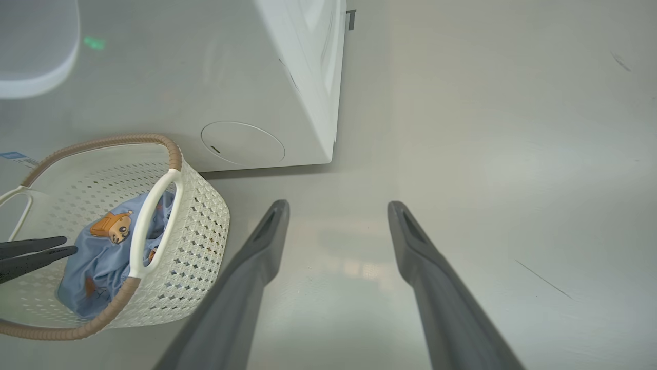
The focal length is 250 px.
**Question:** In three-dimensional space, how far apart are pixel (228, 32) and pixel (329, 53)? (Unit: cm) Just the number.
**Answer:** 21.5

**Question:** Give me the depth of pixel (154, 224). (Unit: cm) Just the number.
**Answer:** 33.4

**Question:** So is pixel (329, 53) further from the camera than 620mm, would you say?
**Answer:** No

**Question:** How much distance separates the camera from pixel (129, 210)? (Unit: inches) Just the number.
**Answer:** 13.2

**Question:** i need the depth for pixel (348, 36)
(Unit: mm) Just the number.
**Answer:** 536

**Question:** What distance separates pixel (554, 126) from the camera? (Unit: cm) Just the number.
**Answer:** 34.4

